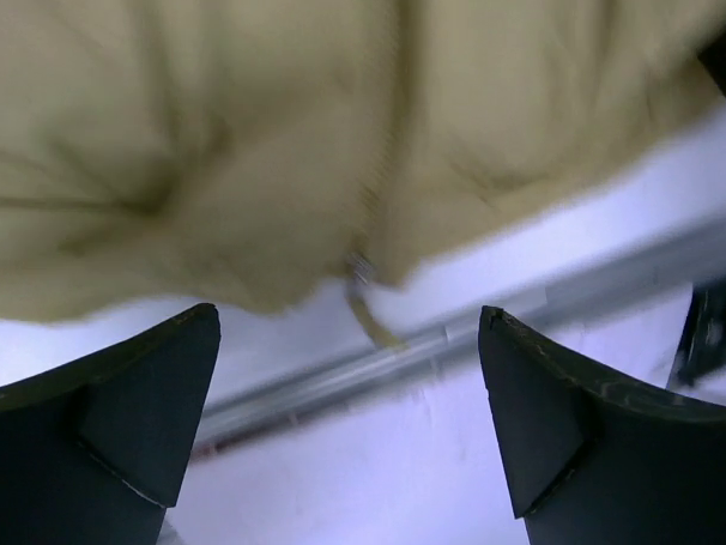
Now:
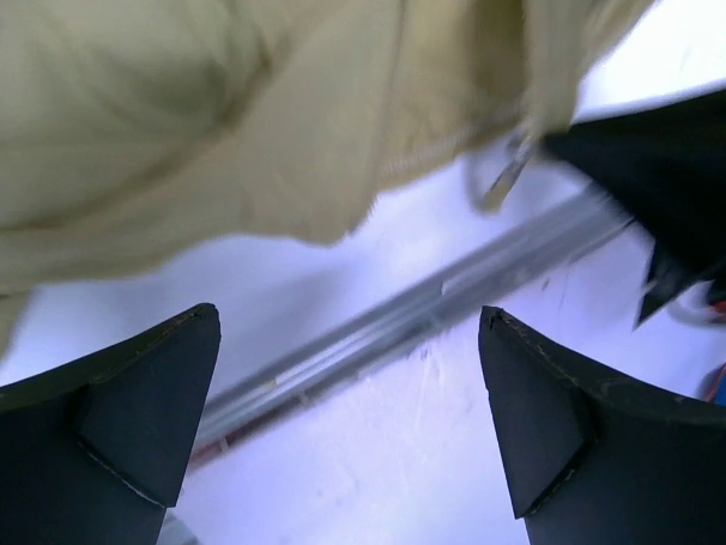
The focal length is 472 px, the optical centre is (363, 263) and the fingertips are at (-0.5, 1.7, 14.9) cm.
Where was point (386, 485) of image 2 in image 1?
[375, 507]
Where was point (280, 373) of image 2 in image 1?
[273, 394]
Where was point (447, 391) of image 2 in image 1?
[440, 434]
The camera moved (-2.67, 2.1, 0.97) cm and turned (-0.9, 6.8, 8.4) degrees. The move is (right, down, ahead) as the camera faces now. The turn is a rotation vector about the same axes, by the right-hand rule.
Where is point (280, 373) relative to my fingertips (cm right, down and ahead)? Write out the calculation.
In image 1: (273, 394)
Lens distortion: small
With the camera's turn undone = (273, 394) rotated by (0.9, -6.8, -8.4) degrees = (234, 406)
Parallax in x = 234 - 280 = -46 px
Pixels from centre = 234 - 363 = -129 px
Depth = (focal length × move right - pixels from centre × move ahead) / parallax = (472 × (-2.67) - (-129) × 0.97) / (-46) = (-1260.24 - (-125.13)) / (-46) = -1135.11 / (-46) = 24.7 cm
Right of the camera = (x - centre x) × depth / focal length = (280 - 363) × 24.7 / 472 = -4.3 cm
Down from the camera = (y - centre y) × depth / focal length = (373 - 263) × 24.7 / 472 = 5.8 cm
Offset = (right, down, depth) - fingertips = (-4.3, 5.8, 24.7) - (-0.5, 1.7, 14.9) = (-3.8, 4.1, 9.8) cm
If I closed now, would that point be between the fingertips? no
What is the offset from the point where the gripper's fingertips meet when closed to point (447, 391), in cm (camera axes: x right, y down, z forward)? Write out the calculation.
In image 1: (440, 434)
Lens distortion: small
With the camera's turn undone = (440, 434) rotated by (0.9, -6.8, -8.4) degrees = (406, 414)
Parallax in x = 406 - 447 = -41 px
Pixels from centre = 406 - 363 = 43 px
Depth = (focal length × move right - pixels from centre × move ahead) / parallax = (472 × (-2.67) - 43 × 0.97) / (-41) = (-1260.24 - 41.71) / (-41) = -1301.95 / (-41) = 31.8 cm
Right of the camera = (x - centre x) × depth / focal length = (447 - 363) × 31.8 / 472 = 5.7 cm
Down from the camera = (y - centre y) × depth / focal length = (391 - 263) × 31.8 / 472 = 8.6 cm
Offset = (right, down, depth) - fingertips = (5.7, 8.6, 31.8) - (-0.5, 1.7, 14.9) = (6.2, 6.9, 16.9) cm
If I closed now, would that point be between the fingertips? no
